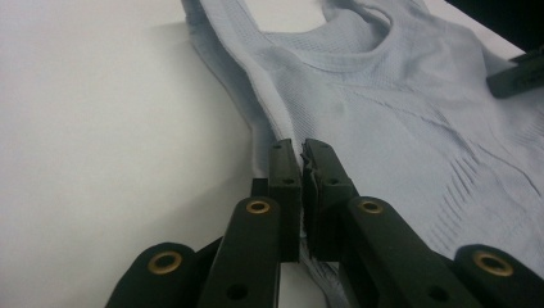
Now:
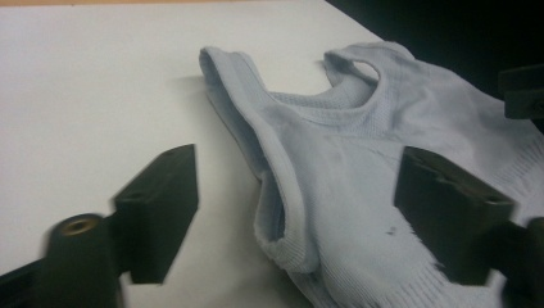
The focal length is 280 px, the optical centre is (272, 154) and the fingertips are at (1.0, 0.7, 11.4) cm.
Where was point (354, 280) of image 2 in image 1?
[368, 185]
